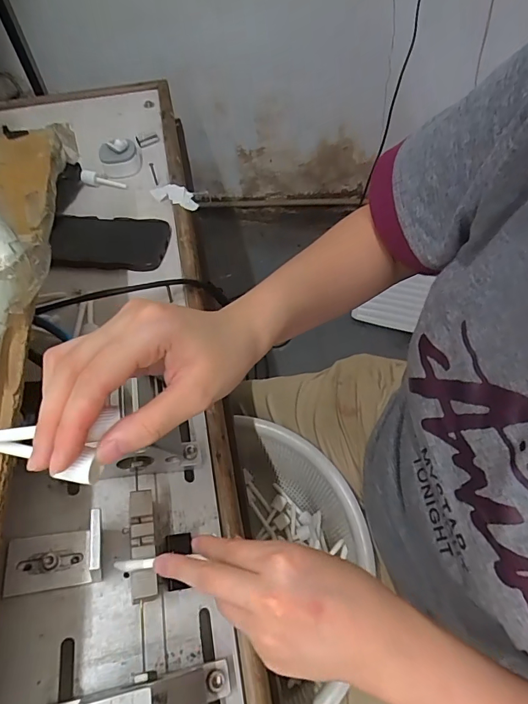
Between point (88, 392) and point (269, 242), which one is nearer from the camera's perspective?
point (88, 392)

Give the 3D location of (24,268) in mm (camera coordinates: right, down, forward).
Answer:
(-177, -62, 311)

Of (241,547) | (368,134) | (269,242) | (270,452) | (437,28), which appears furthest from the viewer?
(269,242)

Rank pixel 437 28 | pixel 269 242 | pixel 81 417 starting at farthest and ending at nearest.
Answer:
pixel 269 242
pixel 437 28
pixel 81 417

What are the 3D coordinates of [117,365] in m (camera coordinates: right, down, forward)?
(-0.070, 0.006, 0.202)

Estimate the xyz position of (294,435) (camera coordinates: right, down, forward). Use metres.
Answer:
(0.042, 0.114, 0.574)

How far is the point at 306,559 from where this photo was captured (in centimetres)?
23.9

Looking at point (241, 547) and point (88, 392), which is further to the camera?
point (241, 547)

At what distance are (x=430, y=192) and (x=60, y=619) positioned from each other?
1.250 ft

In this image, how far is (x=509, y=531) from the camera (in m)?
0.222

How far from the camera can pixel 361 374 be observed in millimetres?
577

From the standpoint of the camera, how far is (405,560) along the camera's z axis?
395mm

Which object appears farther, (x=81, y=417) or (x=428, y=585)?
(x=428, y=585)

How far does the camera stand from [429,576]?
0.349 m

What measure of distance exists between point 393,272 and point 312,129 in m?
1.163

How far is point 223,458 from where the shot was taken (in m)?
0.381

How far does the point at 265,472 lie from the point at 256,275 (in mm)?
1035

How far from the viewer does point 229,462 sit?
381mm

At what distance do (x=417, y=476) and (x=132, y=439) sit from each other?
0.228 meters

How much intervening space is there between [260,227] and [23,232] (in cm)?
136.1

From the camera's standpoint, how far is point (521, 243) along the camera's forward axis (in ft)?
0.737

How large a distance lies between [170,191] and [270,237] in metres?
1.069

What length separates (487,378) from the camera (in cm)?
24.2
